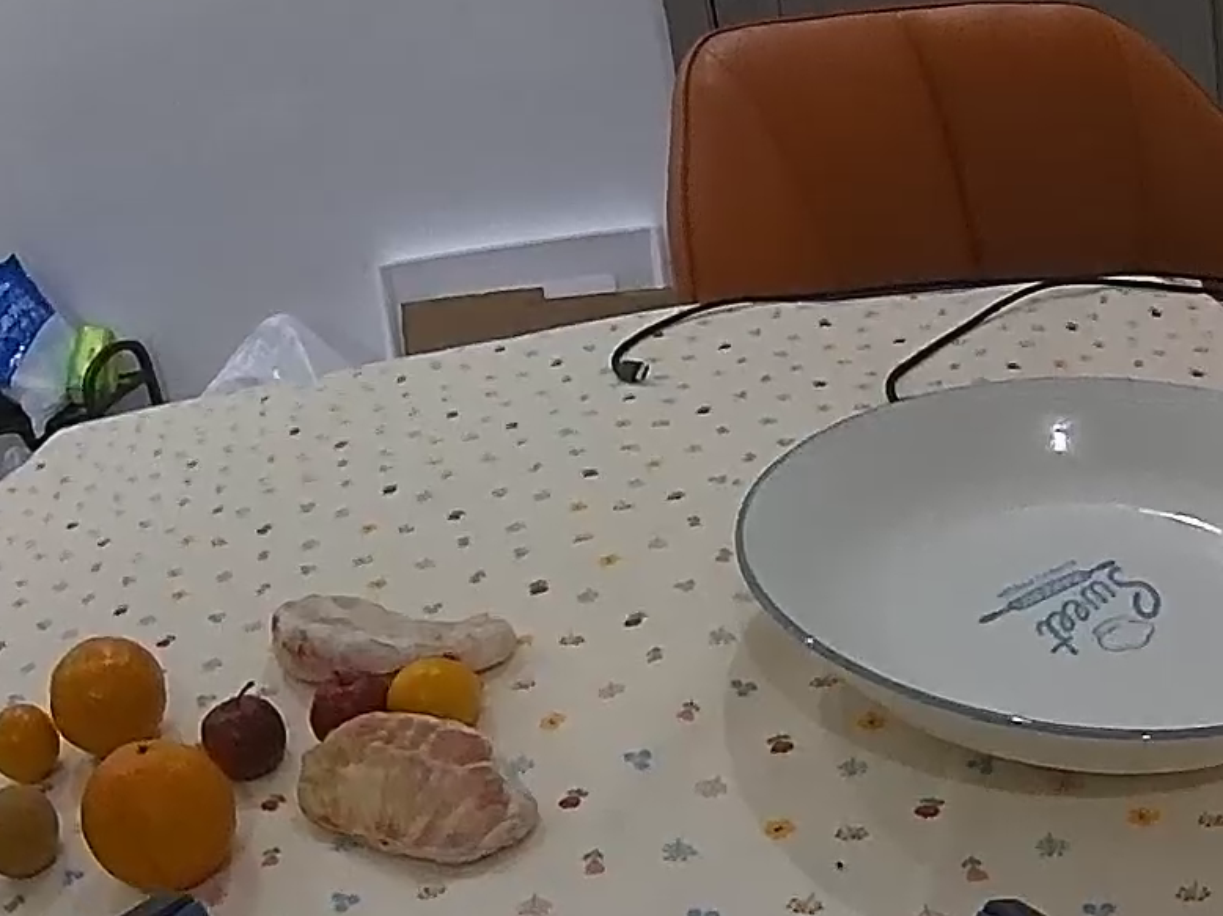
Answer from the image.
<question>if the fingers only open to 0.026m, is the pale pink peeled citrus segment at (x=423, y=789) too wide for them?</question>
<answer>yes</answer>
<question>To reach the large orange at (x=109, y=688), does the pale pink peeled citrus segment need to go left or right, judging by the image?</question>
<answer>left</answer>
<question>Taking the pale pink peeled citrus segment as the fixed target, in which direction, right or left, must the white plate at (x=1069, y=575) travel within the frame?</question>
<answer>left</answer>
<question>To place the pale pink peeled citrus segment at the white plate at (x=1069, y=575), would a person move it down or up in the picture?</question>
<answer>up</answer>
